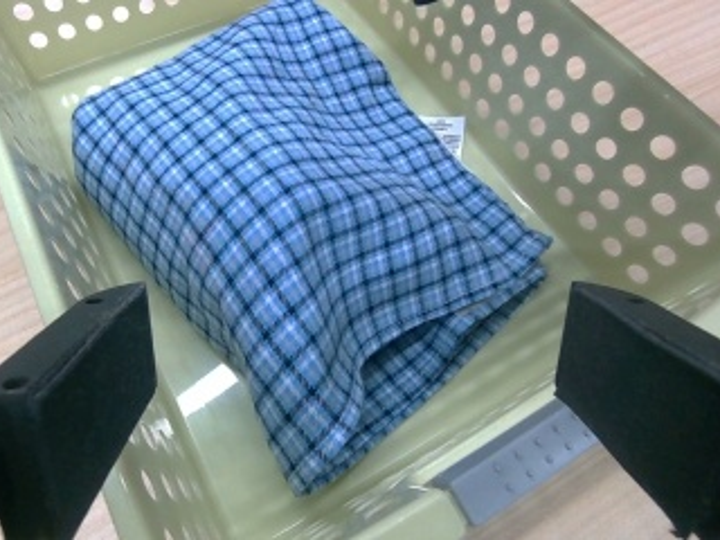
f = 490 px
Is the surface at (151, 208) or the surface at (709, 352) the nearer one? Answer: the surface at (709, 352)
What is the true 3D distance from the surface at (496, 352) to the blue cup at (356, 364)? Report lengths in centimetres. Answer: I'd need a view that shows the blue cup, and this one doesn't.
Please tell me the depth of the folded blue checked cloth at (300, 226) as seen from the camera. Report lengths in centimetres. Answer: 15.8 cm
